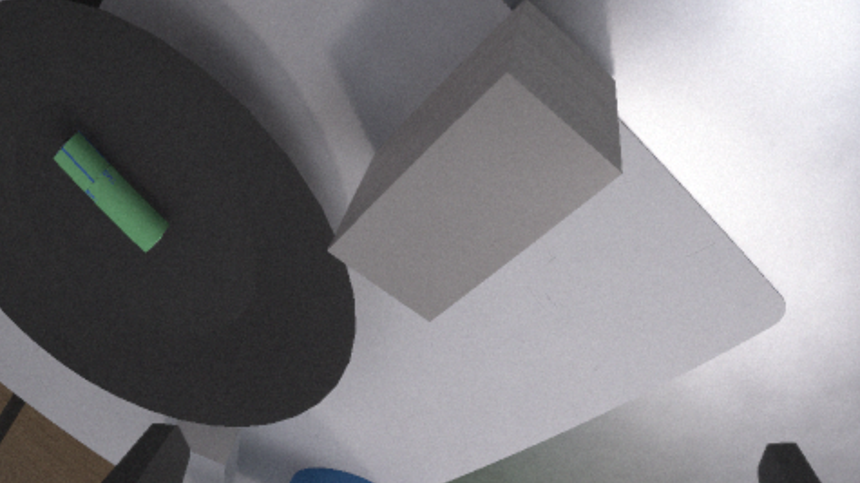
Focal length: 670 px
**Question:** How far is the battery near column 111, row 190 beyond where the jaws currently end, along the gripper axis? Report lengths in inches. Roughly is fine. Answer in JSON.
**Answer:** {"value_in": 4}

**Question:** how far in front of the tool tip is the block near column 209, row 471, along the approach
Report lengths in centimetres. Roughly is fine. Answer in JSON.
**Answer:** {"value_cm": 12}

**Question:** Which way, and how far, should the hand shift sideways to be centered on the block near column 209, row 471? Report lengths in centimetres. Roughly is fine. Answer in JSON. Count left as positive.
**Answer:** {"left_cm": 16}

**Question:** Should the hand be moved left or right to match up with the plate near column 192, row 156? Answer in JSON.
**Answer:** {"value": "left"}

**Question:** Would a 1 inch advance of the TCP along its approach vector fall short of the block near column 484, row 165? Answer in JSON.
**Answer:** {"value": true}

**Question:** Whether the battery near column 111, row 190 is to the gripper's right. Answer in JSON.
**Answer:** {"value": false}

